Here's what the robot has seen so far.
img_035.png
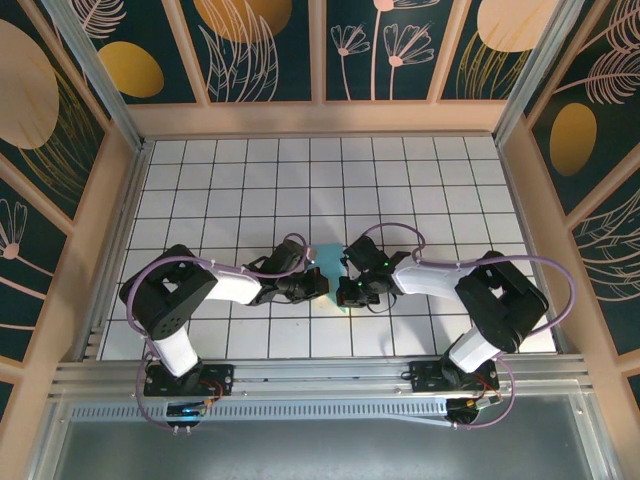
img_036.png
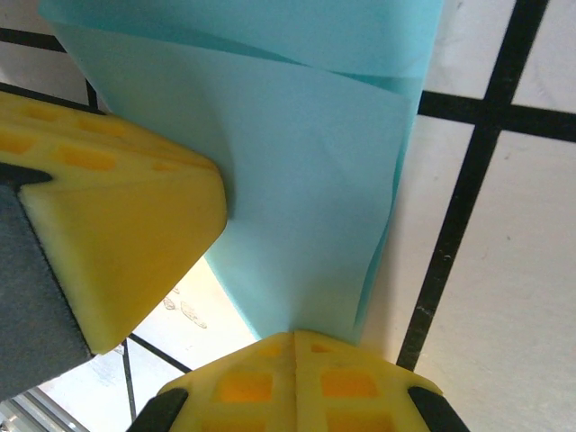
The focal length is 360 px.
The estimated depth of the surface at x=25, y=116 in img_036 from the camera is 7 cm.
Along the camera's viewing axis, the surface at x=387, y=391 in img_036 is 6 cm out.
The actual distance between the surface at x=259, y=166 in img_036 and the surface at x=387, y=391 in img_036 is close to 5 cm.
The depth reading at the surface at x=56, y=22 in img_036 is 9 cm.
